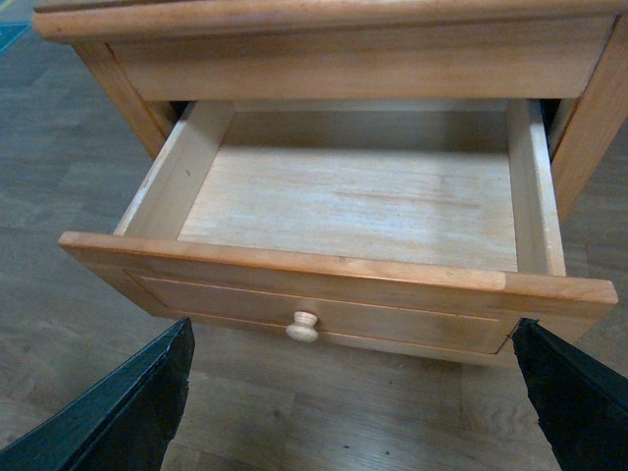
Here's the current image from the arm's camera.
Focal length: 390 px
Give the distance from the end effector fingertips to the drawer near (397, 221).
295 mm
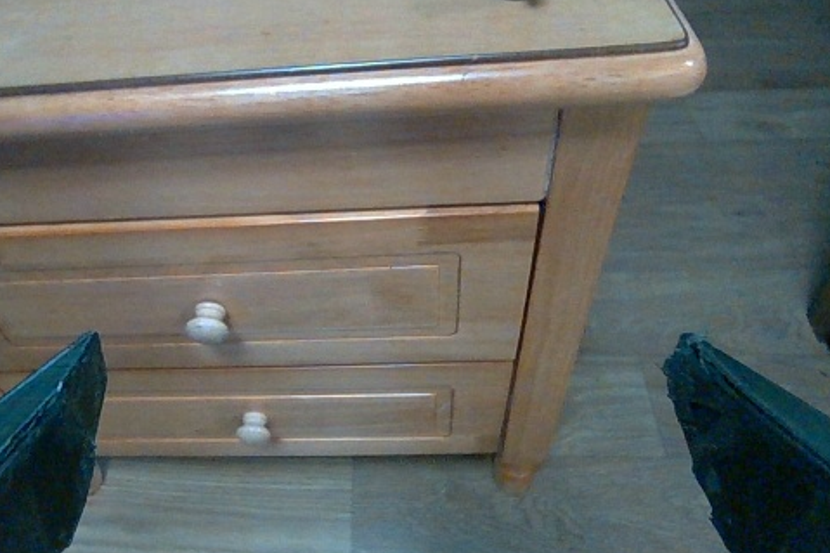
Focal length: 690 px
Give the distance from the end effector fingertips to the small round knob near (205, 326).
308 mm
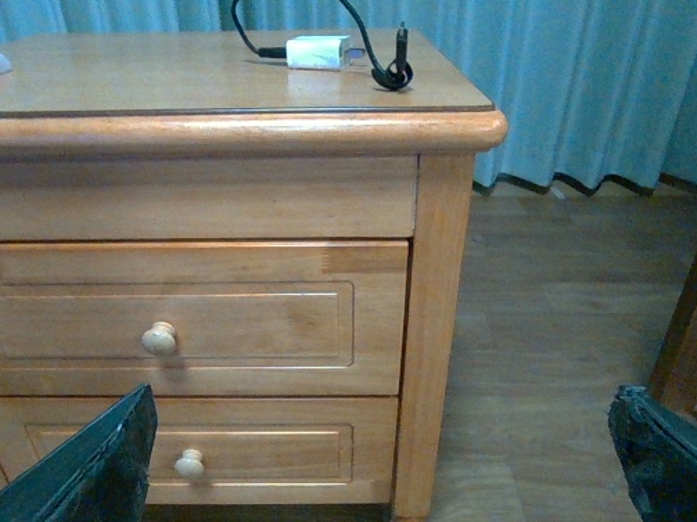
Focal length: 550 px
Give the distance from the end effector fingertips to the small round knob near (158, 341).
338 mm
